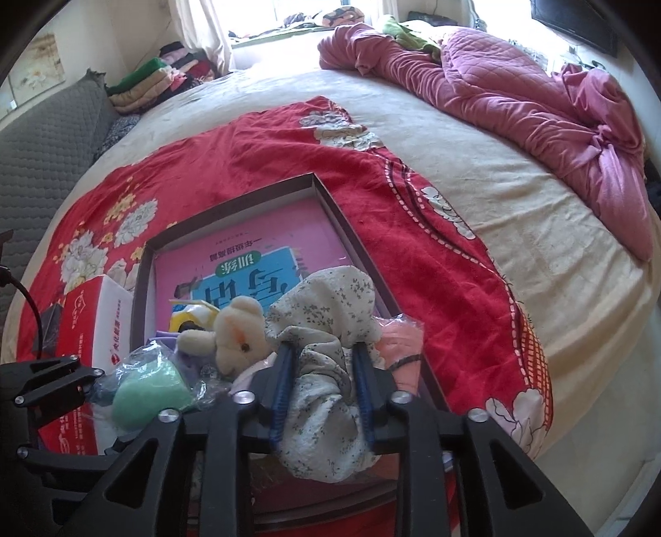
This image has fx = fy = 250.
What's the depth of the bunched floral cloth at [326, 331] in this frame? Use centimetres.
11.1
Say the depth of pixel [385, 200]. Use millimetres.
269
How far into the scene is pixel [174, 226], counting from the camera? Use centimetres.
25.9
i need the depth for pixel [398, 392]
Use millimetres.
79
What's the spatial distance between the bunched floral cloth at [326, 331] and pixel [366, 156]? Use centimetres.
26.9
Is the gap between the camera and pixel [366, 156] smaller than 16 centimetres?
No
